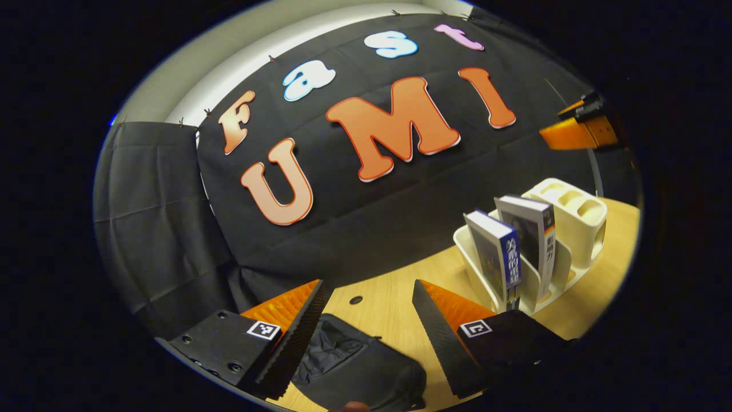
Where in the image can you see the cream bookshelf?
(571, 223)

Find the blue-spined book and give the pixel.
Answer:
[497, 251]

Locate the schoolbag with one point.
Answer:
(354,367)

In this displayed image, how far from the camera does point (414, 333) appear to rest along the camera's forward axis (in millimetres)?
358

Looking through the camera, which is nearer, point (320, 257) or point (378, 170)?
point (378, 170)

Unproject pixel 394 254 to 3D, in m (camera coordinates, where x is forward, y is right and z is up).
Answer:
(0.715, 0.116, -0.195)

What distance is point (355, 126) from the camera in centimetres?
55.0

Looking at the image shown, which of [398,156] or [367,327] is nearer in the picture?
[367,327]

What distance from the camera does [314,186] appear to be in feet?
2.096

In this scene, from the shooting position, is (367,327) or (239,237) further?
(239,237)

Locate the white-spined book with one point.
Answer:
(528, 235)

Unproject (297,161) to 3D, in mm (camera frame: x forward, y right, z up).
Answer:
(611, -250, 210)

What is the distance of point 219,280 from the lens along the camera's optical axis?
65.8 centimetres

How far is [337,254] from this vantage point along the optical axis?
2.421 ft

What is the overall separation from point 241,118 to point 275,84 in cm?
22.2

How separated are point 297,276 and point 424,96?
103.0 centimetres

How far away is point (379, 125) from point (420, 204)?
0.344m

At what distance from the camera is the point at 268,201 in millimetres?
677

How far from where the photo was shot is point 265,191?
66.5 cm

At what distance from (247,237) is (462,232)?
0.893 meters

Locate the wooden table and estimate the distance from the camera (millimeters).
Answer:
(389, 304), 533 millimeters

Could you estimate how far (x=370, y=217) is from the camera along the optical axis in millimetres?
663
